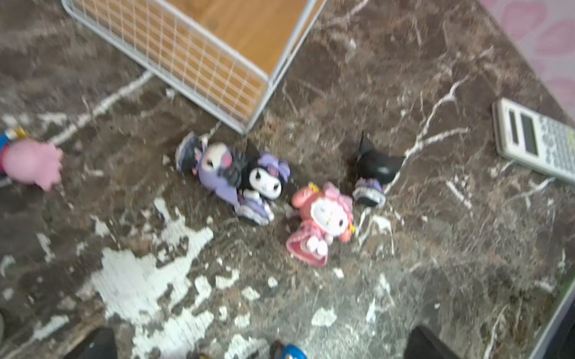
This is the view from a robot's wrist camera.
> From where the camera stands, is the point at column 557, row 308 or the point at column 114, row 175 closer? Return JSON.
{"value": "point at column 114, row 175"}
> Is it more than 30 cm from the camera to the point at column 530, row 40? Return JSON.
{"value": true}
> How far is the point at column 557, row 308 away from the point at column 117, row 76, in cm? Return JSON.
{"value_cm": 51.7}
> depth from camera for the point at column 115, row 85
(Unit: cm) Return JSON.
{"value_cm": 26.7}
